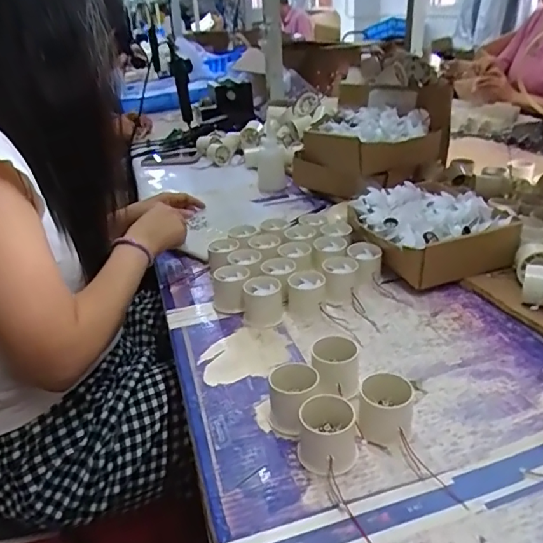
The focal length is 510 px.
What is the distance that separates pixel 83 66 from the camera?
0.612m

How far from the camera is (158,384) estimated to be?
29.01 inches

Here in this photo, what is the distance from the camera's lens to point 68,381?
598mm

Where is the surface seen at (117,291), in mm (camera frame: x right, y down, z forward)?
(-203, 26, 668)

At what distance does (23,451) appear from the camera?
0.646 m

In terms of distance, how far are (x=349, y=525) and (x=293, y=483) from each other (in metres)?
0.063

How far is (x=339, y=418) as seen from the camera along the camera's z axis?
480 millimetres

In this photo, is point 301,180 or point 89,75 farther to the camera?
point 301,180

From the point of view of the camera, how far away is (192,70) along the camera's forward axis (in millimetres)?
2604

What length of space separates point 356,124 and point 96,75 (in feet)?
1.872

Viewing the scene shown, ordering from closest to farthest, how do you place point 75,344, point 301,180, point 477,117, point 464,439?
point 464,439
point 75,344
point 301,180
point 477,117

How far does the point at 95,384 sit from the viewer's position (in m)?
0.707

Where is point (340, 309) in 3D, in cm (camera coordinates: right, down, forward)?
(9.6, 5.3, 70.4)

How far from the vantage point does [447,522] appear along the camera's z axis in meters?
0.414

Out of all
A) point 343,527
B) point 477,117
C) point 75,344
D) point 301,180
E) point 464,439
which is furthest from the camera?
point 477,117

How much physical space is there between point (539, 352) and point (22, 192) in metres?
0.626

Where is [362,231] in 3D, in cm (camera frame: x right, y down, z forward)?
(14.3, -6.3, 79.9)

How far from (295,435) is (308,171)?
0.689 metres

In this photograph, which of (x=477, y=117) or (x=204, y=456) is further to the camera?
(x=477, y=117)

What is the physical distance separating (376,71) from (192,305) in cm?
75.2

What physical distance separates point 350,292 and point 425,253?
11.4 cm

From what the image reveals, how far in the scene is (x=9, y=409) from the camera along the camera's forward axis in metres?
0.653

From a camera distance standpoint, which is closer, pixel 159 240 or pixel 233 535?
pixel 233 535
